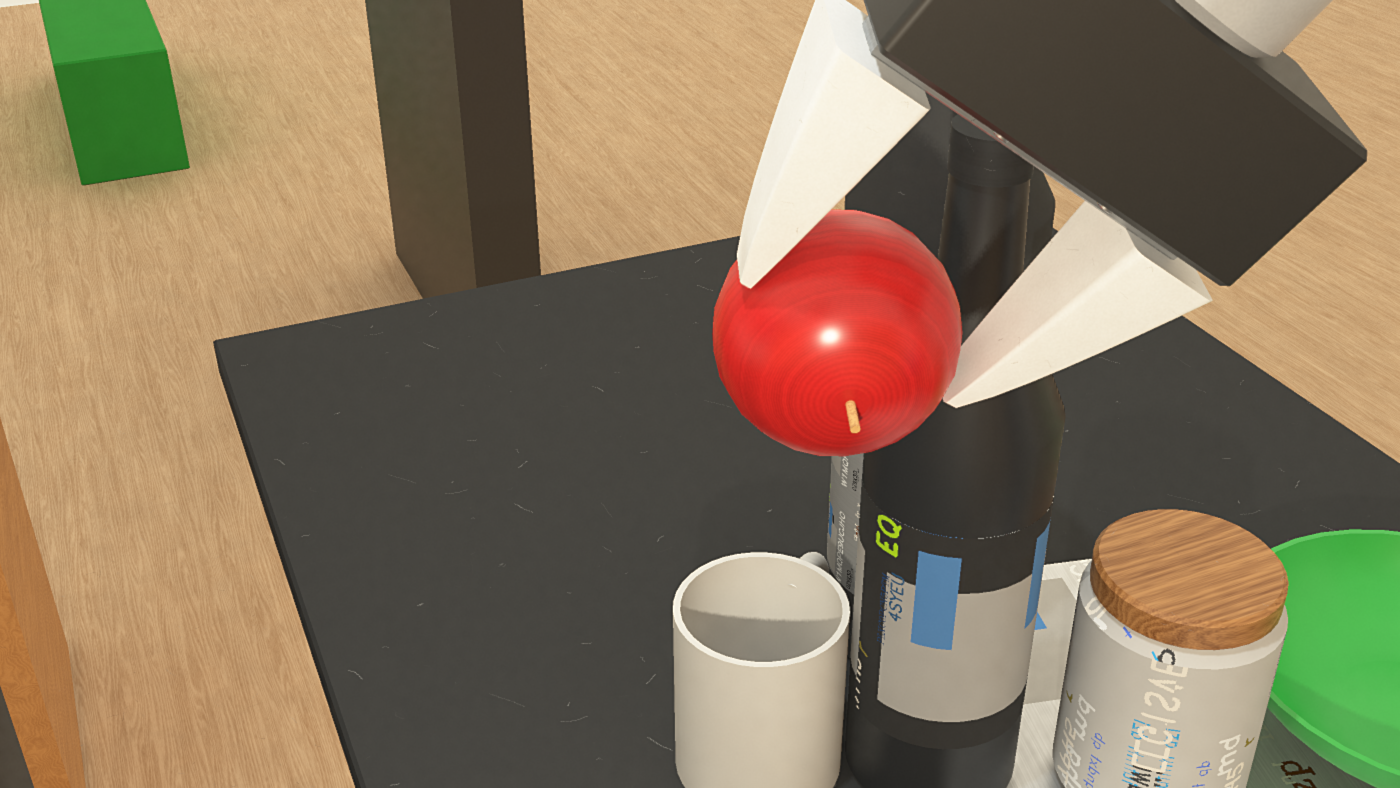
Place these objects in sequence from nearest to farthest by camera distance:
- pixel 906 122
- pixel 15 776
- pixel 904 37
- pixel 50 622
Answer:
1. pixel 904 37
2. pixel 906 122
3. pixel 15 776
4. pixel 50 622

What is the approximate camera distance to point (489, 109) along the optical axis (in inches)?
89.91

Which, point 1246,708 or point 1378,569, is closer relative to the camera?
point 1246,708

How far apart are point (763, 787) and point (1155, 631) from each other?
17.6 centimetres

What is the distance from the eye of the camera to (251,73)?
154.73 inches

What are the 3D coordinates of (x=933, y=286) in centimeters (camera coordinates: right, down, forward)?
(6.0, -2.8, 39.1)

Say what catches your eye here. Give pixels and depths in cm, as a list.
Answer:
- jar [1170,655]: 58.8 cm
- bottle [956,529]: 57.1 cm

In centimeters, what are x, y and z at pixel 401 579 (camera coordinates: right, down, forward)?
(-15.7, 9.7, 79.4)

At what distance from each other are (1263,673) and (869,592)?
15.7cm

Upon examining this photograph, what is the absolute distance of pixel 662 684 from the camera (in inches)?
28.56

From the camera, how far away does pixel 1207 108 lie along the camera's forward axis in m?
0.341

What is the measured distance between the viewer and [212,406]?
2555 mm

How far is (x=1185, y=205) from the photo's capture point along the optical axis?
357 mm

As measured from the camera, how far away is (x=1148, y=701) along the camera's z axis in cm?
60.0

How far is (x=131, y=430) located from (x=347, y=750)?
1.958 metres

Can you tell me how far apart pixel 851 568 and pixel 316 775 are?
4.292 ft

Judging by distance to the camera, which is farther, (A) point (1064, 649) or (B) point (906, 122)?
(A) point (1064, 649)

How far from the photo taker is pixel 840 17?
0.354 meters
